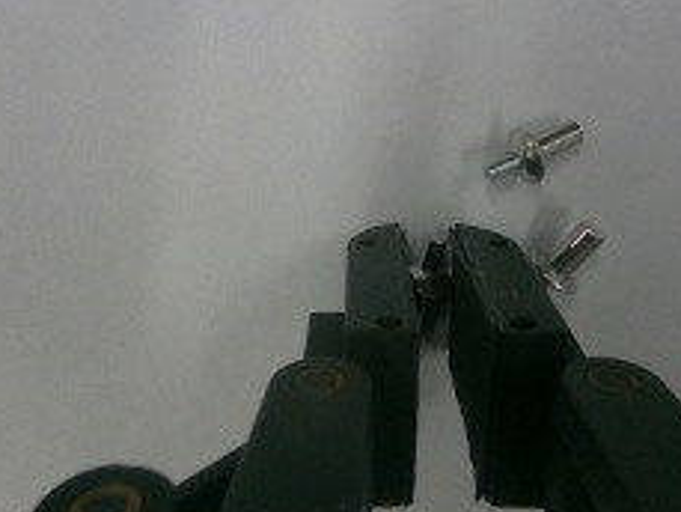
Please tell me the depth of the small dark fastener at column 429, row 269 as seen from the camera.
10.2 centimeters.
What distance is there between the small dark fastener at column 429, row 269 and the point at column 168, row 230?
4.4 centimeters.
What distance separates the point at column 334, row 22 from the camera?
10.3 centimeters.
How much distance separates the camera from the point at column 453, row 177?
10.6 centimeters.
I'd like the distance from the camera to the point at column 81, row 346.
11.3 centimeters.
